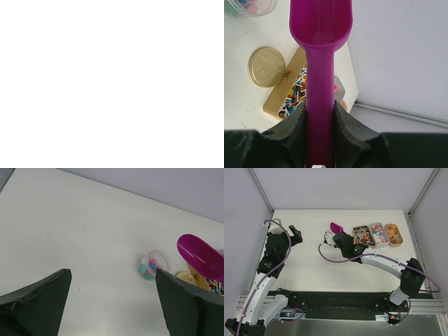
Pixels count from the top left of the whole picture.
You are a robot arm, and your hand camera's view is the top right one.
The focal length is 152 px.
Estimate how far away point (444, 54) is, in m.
0.459
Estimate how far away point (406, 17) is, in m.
0.439
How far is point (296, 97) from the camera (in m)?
0.389
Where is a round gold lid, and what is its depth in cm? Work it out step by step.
Pixel: (267, 66)
Opposite edges: (266, 46), (266, 87)
Apparent size = 87 - 46 = 41 px
True size ~ 8.2 cm
Distance from the camera = focal length * true size / apparent size = 152 * 8.2 / 41 = 30.4 cm
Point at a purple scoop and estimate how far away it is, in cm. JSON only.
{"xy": [320, 24], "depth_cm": 14.5}
